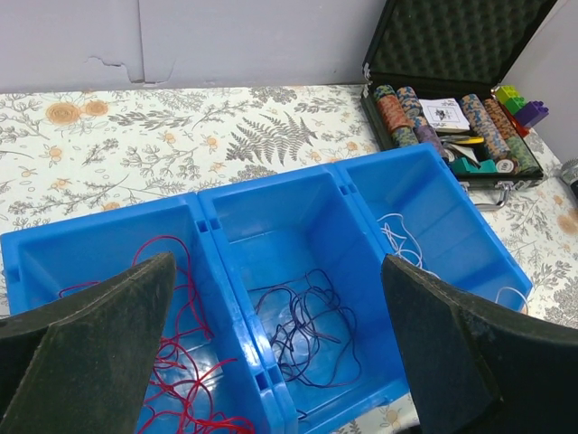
**Is the blue bin at (284, 226) positioned less than 0.2 meters from the arm's fingertips? Answer yes or no.**
No

